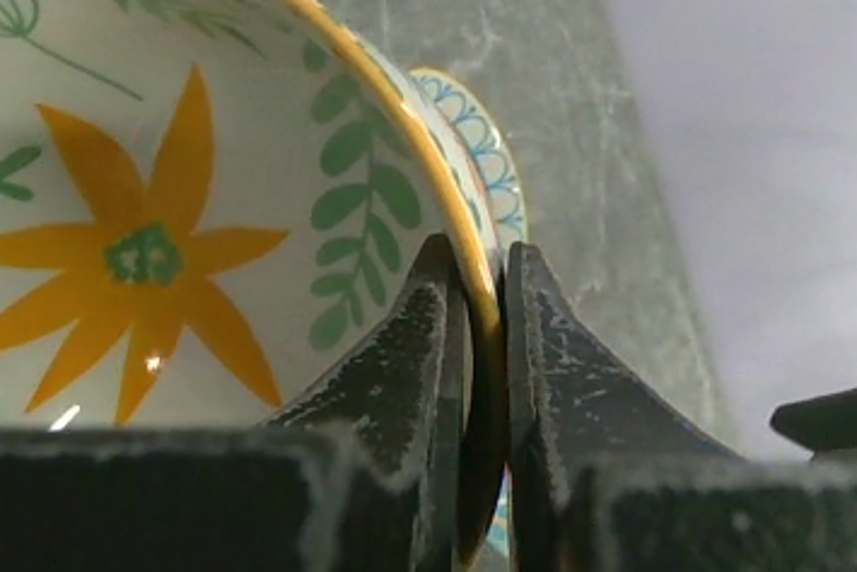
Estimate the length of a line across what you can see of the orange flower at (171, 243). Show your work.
Actual span ≈ 5.2 cm
Edges: (2, 265), (282, 230)
Span in the image = √((282 − 2)² + (265 − 230)²) = 282 px
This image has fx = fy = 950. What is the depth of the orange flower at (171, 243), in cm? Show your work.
Distance from the camera = focal length × actual span ÷ span in the image = 950 × 5.2 ÷ 282 = 17.5 cm
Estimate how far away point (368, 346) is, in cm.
10.0
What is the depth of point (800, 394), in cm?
85.3
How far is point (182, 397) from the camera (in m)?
0.175
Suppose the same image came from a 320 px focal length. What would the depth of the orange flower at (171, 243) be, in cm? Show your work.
Distance from the camera = focal length × actual span ÷ span in the image = 320 × 5.2 ÷ 282 = 5.9 cm
